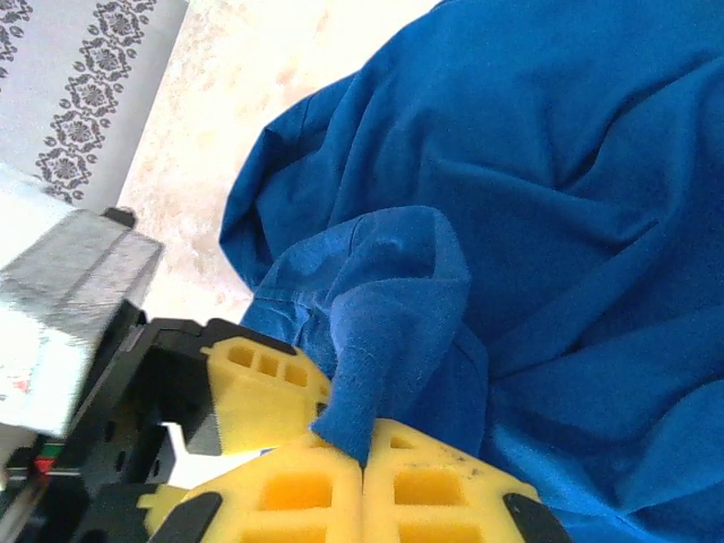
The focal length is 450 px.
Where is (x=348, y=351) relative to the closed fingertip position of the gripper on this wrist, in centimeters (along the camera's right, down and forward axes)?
(-0.4, -1.9, 0.4)

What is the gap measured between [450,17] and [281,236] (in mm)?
185

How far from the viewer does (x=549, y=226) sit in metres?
0.217

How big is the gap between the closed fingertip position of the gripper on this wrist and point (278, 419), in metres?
0.096

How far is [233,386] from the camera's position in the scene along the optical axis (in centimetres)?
17.1

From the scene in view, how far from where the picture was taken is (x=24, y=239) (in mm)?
98

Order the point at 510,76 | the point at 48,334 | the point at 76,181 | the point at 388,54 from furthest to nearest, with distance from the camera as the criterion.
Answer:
the point at 76,181
the point at 388,54
the point at 510,76
the point at 48,334

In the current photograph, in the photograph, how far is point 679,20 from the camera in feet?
0.666

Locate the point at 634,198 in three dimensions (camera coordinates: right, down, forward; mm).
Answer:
(120, -34, 195)

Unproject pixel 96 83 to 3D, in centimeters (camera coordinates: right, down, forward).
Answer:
(-40.3, -29.3, 66.8)

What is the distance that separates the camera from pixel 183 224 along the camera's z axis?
509mm

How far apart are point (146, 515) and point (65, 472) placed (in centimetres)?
2.5

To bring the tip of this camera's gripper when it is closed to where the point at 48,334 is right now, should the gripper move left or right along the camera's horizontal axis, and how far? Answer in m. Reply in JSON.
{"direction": "left", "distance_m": 0.070}

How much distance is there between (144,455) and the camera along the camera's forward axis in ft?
0.529

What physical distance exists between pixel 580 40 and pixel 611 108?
5.1 cm

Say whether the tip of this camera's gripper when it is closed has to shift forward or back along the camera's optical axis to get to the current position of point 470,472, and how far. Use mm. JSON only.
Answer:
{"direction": "back", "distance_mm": 24}

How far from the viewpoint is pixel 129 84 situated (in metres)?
0.699

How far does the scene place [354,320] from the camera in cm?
10.8

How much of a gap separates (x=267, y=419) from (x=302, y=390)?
0.067ft

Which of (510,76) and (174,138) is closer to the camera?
(510,76)

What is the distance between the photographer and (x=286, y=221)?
13.46 inches

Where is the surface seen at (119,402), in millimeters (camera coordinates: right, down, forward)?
(-77, 40, 141)

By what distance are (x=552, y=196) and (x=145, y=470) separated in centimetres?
21.1

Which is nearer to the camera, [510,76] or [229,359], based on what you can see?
[229,359]

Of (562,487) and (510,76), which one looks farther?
(510,76)

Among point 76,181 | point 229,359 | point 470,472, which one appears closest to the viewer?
point 470,472

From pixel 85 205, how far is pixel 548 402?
0.729 meters
